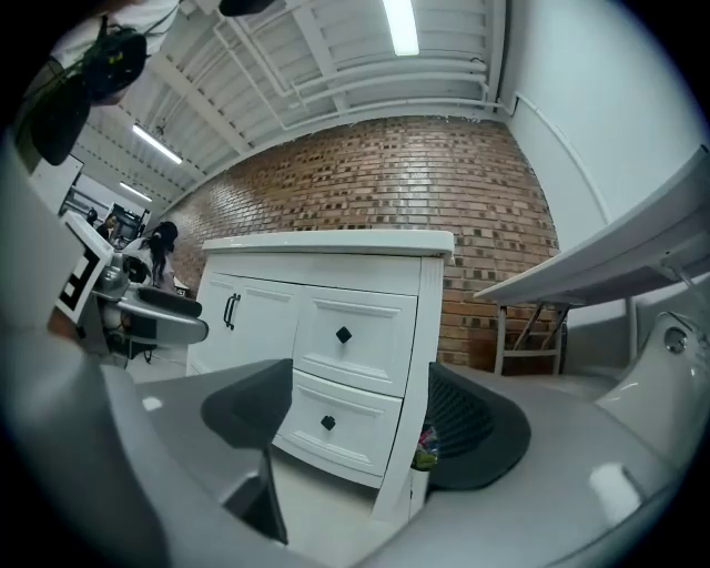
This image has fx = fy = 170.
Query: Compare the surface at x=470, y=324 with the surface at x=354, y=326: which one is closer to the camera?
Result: the surface at x=354, y=326
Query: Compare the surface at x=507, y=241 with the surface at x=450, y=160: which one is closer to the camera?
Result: the surface at x=507, y=241
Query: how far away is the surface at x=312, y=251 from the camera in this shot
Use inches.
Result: approximately 17.8 inches
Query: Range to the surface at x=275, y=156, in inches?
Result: approximately 61.0 inches
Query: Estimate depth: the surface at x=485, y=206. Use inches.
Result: approximately 29.5 inches
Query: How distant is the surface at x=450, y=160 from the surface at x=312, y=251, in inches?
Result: approximately 43.9 inches
